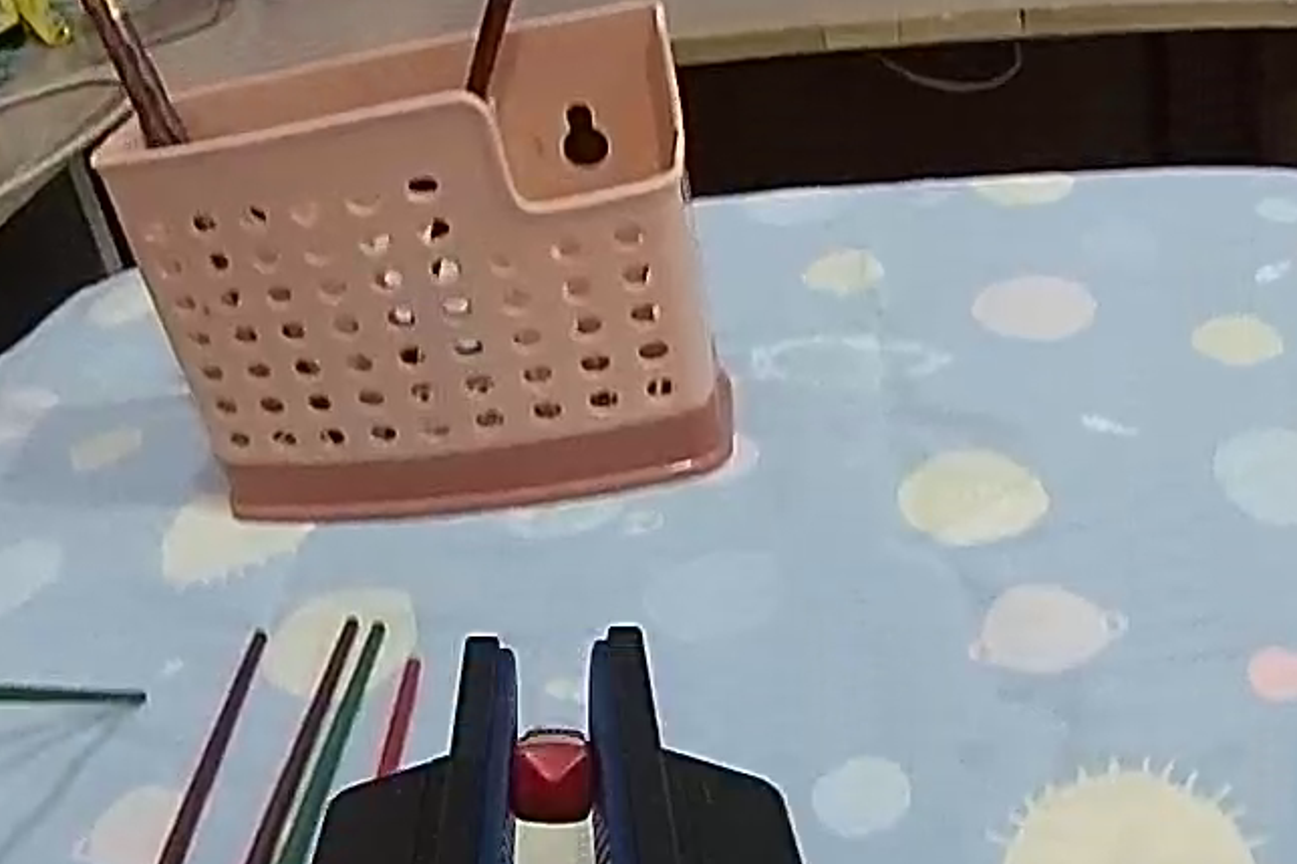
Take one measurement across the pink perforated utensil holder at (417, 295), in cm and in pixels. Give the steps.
Real size ≈ 16.2 cm
Edges: (372, 53), (456, 510)
Size in pixels = √((456 − 372)² + (510 − 53)²) = 465 px
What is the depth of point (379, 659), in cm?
37.8
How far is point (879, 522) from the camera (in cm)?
38.1
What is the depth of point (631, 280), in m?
0.392
